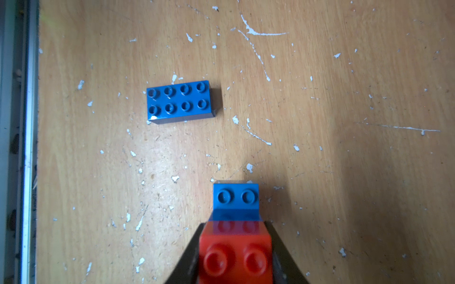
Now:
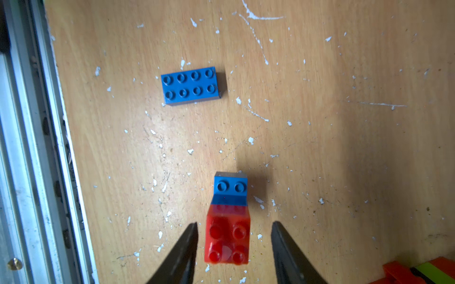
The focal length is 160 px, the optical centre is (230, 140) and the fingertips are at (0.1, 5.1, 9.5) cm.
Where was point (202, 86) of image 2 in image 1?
[192, 101]
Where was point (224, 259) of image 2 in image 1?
out of view
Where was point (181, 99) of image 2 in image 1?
[167, 115]
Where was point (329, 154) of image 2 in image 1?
[348, 188]
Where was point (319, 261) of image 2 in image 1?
out of view
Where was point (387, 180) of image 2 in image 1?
[428, 226]
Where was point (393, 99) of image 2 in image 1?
[422, 123]
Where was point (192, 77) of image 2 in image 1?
[181, 91]
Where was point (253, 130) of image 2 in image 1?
[253, 155]
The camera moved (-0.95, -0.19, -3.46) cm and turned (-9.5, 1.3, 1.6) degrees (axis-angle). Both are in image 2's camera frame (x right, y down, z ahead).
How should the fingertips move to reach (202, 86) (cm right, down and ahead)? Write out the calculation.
Match in image 1: (192, 101)
Lens distortion: small
Corrected for the turn = (192, 101) rotated by (9.5, -1.3, -1.6) degrees = (184, 72)
Disparity in x = 184 - 202 = -18 px
Pixels from centre = 184 - 230 = -46 px
Depth = (focal length * move right - pixels from centre * move ahead) / disparity = (160 * (-0.95) - (-46) * (-3.46)) / (-18) = (-152 - 159.16) / (-18) = -311.16 / (-18) = 17.3 cm
Right of the camera ≈ -3.1 cm
Down from the camera ≈ -5.5 cm
From the fingertips = (right, down, depth) - fingertips = (-3.1, -5.5, 17.3) - (0.1, 5.1, 9.5) = (-3.2, -10.6, 7.8) cm
Between the fingers? no
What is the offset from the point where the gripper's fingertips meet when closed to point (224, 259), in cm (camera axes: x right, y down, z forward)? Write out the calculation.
Match in image 1: out of view, so can't triangulate
Depth by eye ≈ 10.8 cm
Right of the camera ≈ -0.4 cm
Down from the camera ≈ 7.5 cm
From the fingertips = (right, down, depth) - fingertips = (-0.4, 7.5, 10.8) - (0.1, 5.1, 9.5) = (-0.5, 2.4, 1.3) cm
Between the fingers? no
